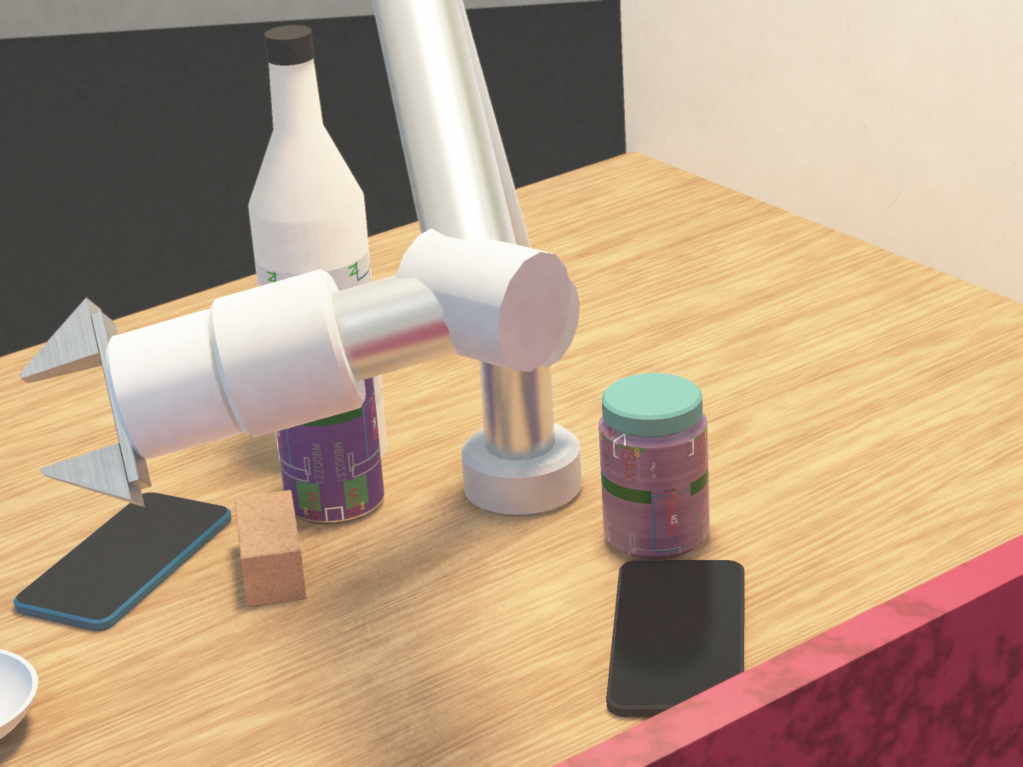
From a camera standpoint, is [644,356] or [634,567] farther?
[644,356]

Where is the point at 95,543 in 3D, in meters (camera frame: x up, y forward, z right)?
(-0.103, 1.438, -0.268)

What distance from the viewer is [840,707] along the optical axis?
794 millimetres

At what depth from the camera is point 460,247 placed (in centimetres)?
108.2

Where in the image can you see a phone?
(122, 562)

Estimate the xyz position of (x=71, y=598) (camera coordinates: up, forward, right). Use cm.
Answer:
(-13.3, 137.8, -27.2)

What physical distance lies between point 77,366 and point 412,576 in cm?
34.3

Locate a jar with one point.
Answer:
[654,465]

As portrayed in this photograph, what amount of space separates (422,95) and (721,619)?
1.225 ft

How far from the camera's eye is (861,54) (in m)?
1.759

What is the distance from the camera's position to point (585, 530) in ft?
4.697

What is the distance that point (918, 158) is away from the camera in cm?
174.2

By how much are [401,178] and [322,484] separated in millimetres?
2376

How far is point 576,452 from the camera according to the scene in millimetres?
1460

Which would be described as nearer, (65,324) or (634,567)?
(65,324)

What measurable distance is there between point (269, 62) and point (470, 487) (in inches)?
11.93

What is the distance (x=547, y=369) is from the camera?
1.434 meters

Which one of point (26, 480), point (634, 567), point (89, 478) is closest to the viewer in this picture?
point (89, 478)

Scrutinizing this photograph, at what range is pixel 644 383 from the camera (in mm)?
1387
